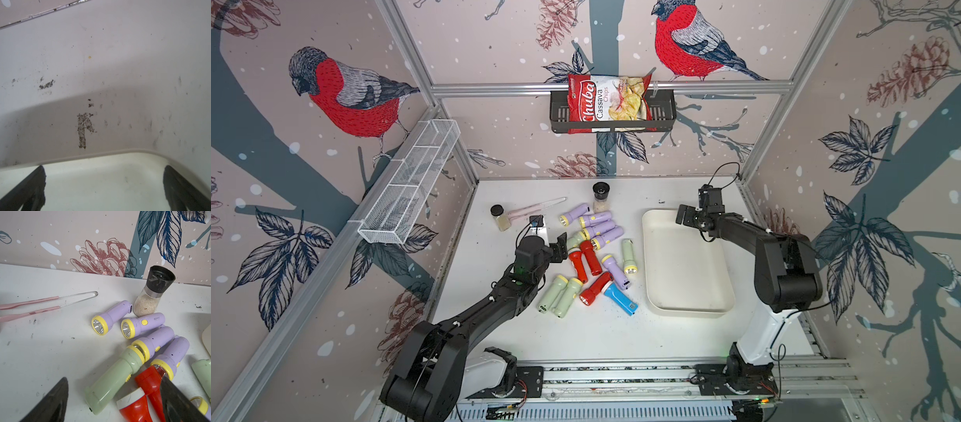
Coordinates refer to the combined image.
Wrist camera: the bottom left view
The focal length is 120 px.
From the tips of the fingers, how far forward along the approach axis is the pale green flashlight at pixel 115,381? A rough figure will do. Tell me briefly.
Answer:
About 67 mm, forward only.
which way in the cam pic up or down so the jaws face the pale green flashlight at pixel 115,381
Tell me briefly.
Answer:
Go down to aim at the pale green flashlight at pixel 115,381.
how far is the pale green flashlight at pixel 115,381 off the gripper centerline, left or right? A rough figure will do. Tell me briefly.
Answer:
Looks like 3 mm right.
